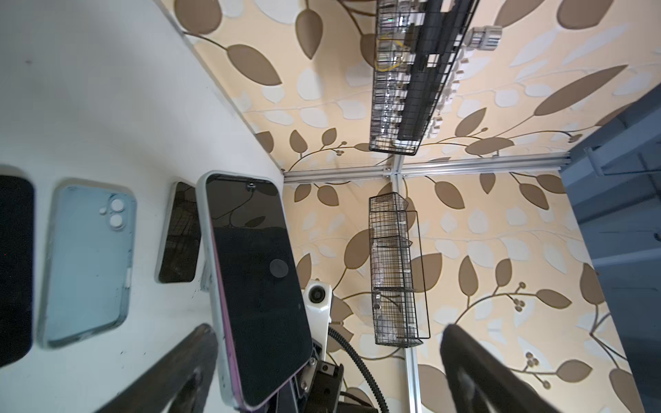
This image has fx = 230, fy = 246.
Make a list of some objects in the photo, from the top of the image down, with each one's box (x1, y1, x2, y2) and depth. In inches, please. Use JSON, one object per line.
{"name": "black wire basket", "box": [369, 0, 479, 155], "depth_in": 10.5}
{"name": "light blue phone case", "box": [39, 183, 136, 347], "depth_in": 9.7}
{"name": "black wire basket", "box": [369, 192, 429, 348], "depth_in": 27.2}
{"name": "white camera", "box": [303, 280, 333, 361], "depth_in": 11.7}

